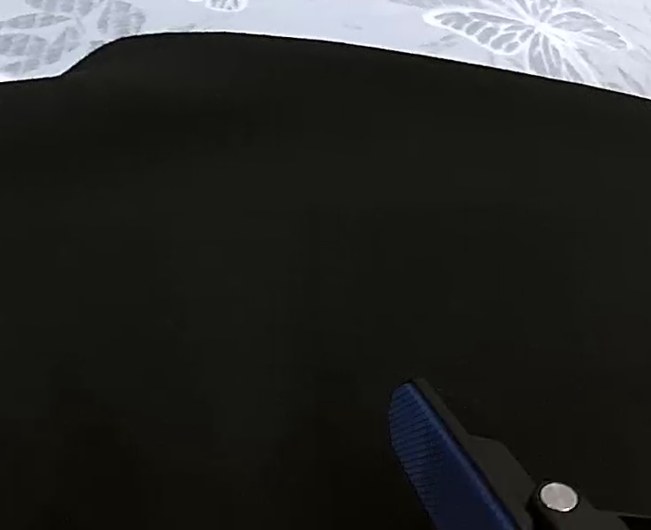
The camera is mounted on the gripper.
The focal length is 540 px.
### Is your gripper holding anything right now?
No grasped object can be seen; only one of your gripper's fingers is clearly in view.

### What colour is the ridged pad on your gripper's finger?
Dark blue

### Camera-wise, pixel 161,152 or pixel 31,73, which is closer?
pixel 161,152

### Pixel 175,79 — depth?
191 millimetres

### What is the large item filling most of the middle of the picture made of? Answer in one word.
Fabric

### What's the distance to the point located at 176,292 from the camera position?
153 millimetres

